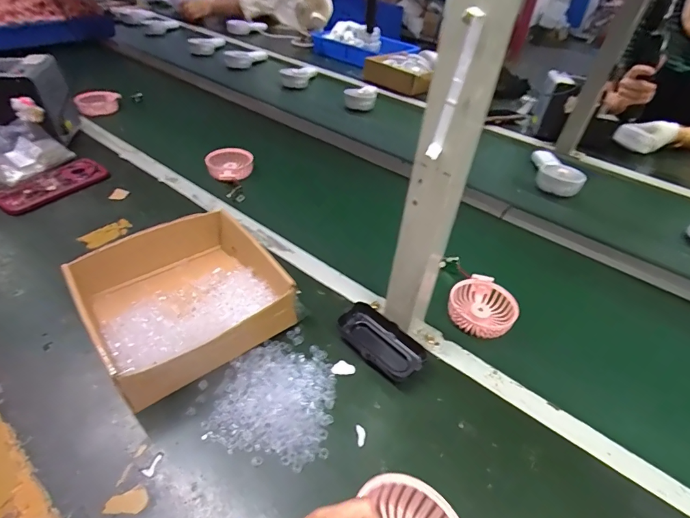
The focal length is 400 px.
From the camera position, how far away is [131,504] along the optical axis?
0.350m

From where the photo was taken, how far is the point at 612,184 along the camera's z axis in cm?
89.2

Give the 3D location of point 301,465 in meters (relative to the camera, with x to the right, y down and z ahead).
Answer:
(-0.042, 0.197, 0.380)

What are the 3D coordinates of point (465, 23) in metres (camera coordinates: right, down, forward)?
(0.088, -0.173, 0.294)

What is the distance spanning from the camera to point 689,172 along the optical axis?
108.9 cm

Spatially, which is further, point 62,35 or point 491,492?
point 62,35

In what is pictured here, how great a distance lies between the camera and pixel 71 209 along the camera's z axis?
66.0 cm

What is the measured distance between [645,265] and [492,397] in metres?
0.508

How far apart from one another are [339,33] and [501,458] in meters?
1.550

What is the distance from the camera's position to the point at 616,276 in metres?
0.728

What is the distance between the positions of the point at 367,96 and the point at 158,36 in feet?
3.535

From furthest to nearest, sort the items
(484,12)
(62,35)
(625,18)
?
1. (62,35)
2. (625,18)
3. (484,12)

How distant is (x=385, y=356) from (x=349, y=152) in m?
1.040

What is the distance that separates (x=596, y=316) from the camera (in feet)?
2.365

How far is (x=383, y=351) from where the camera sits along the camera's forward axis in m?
0.471

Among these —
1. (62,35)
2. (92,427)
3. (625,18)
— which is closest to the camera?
(92,427)

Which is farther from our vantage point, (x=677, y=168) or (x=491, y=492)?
(x=677, y=168)

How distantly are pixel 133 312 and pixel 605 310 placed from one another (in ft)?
2.508

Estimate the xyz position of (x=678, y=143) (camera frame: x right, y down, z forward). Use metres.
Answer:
(0.881, -0.305, 1.053)

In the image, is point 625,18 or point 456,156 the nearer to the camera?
point 456,156

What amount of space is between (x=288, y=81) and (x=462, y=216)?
797 millimetres

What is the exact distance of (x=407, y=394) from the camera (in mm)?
441

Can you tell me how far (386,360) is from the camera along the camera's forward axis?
1.511 ft
